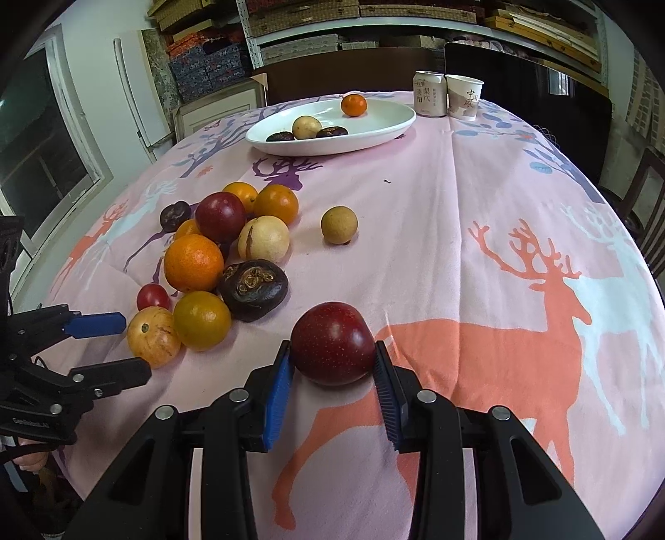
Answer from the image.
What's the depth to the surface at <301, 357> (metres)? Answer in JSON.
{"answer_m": 0.104}
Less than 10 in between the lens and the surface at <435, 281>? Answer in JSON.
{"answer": true}
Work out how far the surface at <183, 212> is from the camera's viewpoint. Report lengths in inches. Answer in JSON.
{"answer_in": 9.7}
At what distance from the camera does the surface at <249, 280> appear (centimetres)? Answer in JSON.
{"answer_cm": 15.4}
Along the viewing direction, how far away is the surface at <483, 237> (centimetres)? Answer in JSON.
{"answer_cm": 17.3}
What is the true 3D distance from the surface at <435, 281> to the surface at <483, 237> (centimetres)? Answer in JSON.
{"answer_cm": 6.4}
